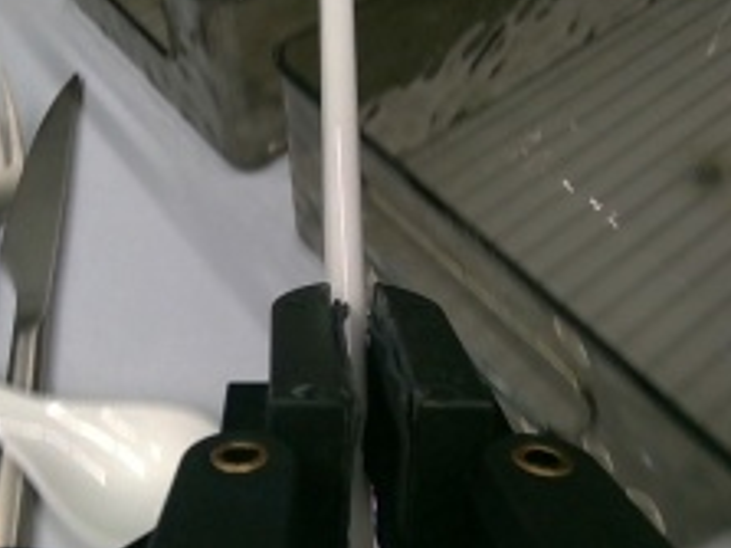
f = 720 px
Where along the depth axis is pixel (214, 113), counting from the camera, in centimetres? Around 24.9 cm.
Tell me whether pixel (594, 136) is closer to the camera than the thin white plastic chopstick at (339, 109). no
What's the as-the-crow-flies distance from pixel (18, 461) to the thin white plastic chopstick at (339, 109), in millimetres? About 143 mm, straight-line.
